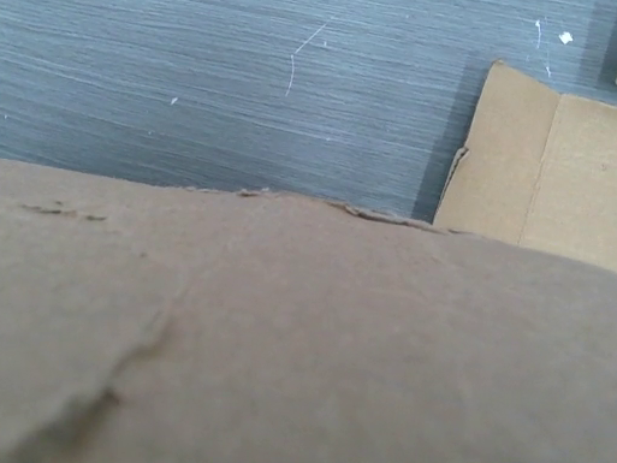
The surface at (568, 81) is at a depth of 11.9 in.
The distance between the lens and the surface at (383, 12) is 12.5 in.
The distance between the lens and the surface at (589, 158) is 11.7 in.
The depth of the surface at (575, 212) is 11.6 in.
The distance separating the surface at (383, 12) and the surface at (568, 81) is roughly 5.0 in.
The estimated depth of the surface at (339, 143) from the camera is 12.3 in.
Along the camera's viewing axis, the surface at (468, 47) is 12.2 in out.
